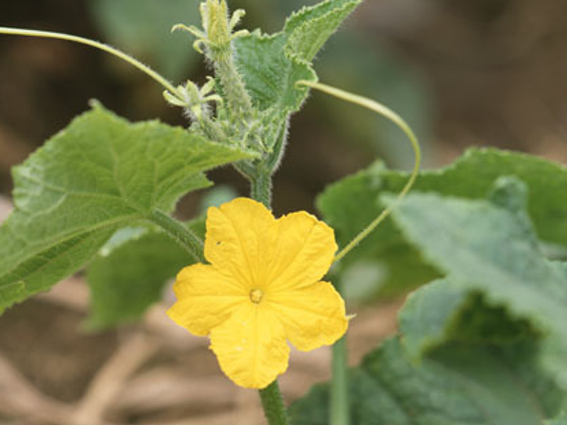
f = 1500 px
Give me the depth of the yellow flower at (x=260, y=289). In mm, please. 342mm.
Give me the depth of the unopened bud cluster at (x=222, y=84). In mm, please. 345mm.
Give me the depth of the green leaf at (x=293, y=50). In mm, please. 346mm.
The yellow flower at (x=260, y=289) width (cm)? 3.9cm.
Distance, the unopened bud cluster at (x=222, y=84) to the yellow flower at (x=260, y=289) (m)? 0.048m.
